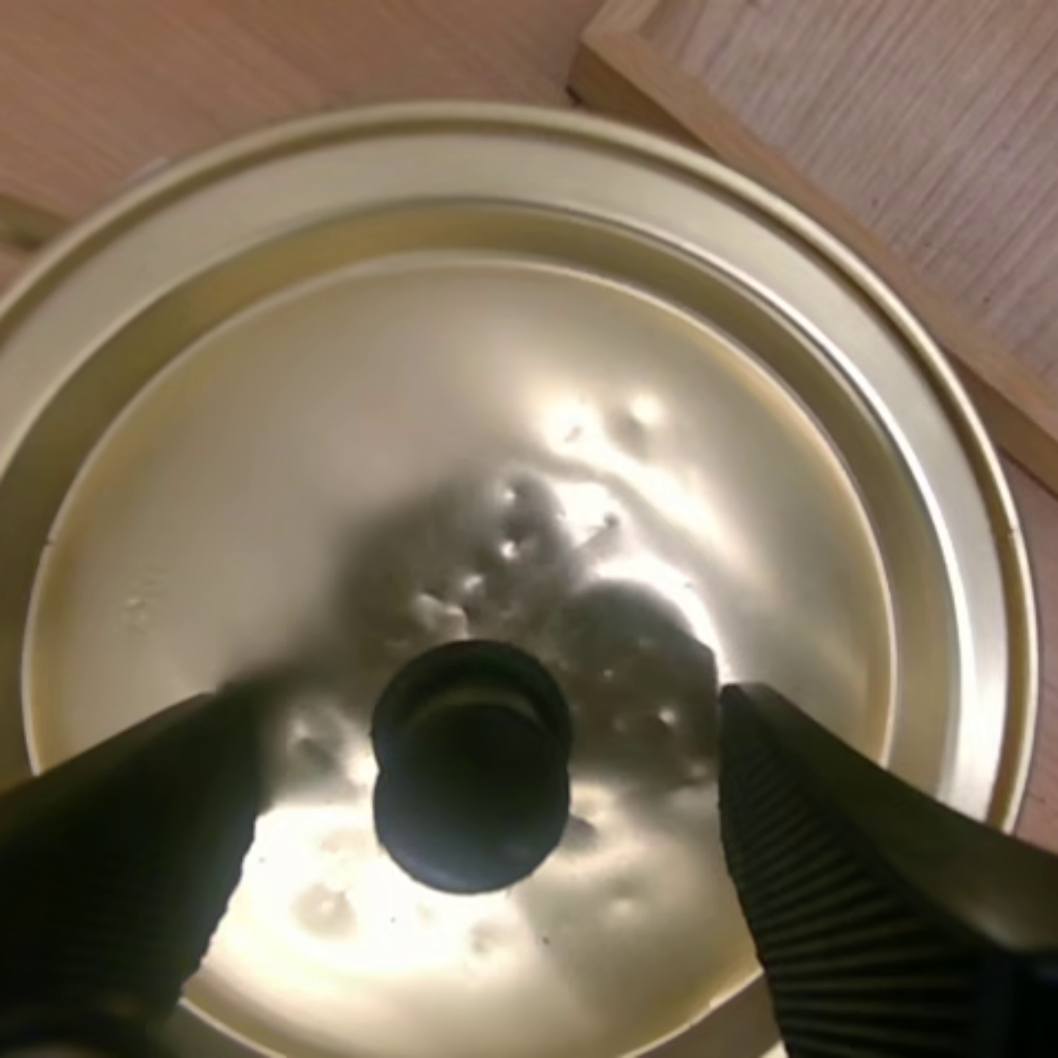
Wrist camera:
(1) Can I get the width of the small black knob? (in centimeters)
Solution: 2.3 centimeters
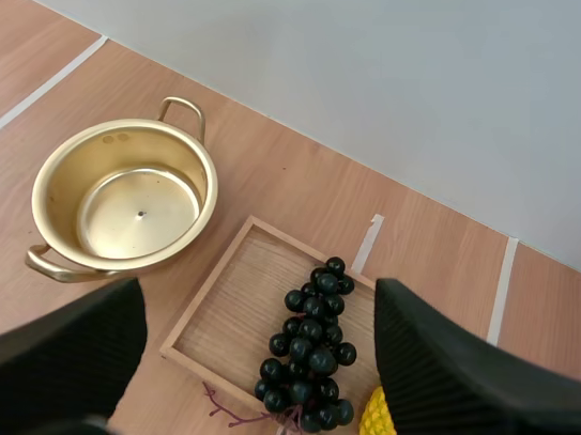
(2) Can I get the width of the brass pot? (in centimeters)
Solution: 16.2 centimeters
